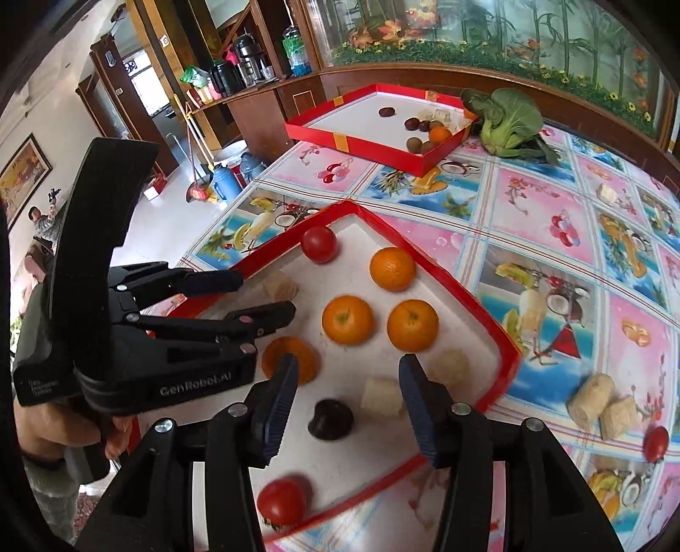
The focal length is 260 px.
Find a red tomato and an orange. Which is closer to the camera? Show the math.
Red tomato: pixel (319, 242), depth ~ 21.6 cm
Orange: pixel (414, 321), depth ~ 15.7 cm
Comparison: 15.7 < 21.6
Answer: orange
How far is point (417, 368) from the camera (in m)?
0.104
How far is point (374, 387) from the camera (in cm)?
14.6
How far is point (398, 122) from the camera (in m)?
0.358
